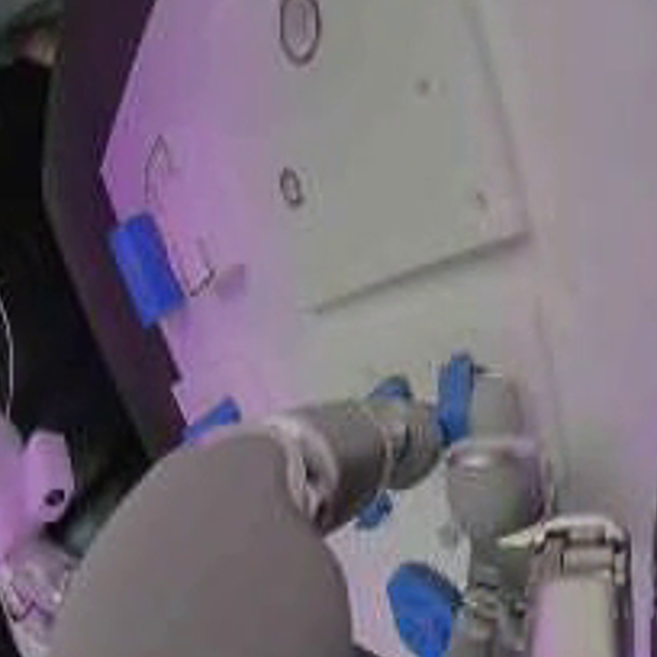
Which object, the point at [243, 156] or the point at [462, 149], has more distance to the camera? The point at [243, 156].
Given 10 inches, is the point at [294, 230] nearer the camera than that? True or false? True.
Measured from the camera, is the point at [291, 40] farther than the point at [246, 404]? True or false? False.
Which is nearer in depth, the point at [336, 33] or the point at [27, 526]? The point at [336, 33].
